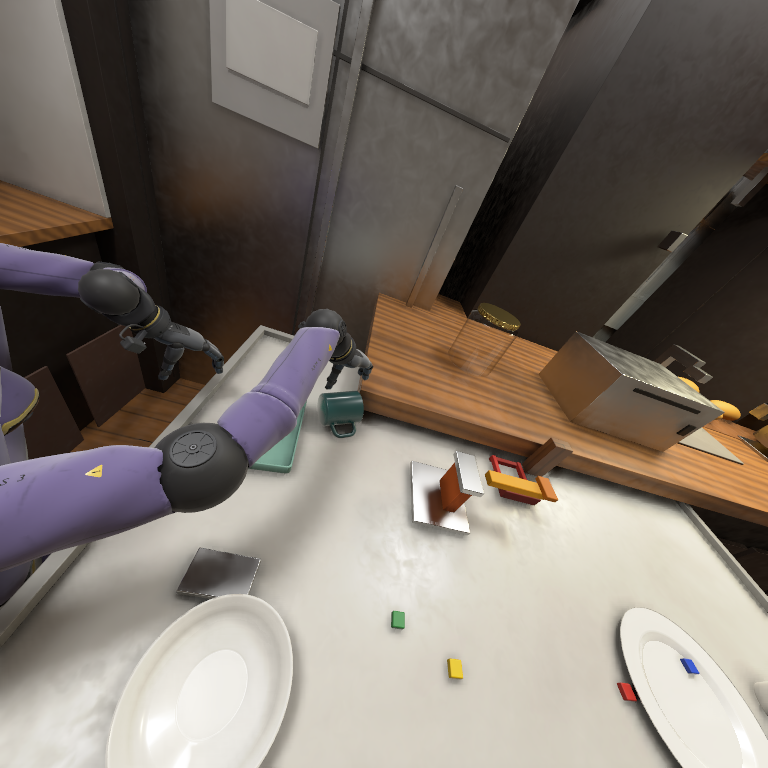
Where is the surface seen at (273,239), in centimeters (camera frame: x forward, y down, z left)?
(121.8, -63.8, 48.8)

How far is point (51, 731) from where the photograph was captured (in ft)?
0.982

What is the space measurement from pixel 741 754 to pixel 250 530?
0.968m

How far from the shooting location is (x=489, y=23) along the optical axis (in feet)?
2.708

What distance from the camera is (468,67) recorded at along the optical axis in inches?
34.68

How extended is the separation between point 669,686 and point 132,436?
2.026m

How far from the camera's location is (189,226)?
1204 millimetres

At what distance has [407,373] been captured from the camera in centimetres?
88.5

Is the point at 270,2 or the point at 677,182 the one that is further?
the point at 677,182

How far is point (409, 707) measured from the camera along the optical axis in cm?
40.3

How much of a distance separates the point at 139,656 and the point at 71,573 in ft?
0.509

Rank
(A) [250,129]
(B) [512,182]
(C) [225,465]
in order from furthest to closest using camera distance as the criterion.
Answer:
1. (B) [512,182]
2. (A) [250,129]
3. (C) [225,465]

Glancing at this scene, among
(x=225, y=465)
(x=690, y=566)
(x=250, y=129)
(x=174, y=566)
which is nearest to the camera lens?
(x=225, y=465)

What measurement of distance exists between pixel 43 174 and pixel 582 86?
6.629ft

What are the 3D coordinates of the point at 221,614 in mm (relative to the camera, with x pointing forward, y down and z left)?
(391, 326, 230)

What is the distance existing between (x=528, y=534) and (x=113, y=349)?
1.662 metres

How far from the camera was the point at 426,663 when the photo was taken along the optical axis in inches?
17.57

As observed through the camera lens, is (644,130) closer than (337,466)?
No

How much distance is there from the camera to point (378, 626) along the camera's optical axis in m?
0.461

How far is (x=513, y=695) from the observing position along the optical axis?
0.453 meters

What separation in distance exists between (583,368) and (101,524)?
1269 millimetres

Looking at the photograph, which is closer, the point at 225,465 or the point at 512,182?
the point at 225,465

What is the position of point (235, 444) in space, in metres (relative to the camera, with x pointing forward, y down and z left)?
(0.297, 0.065, 0.160)
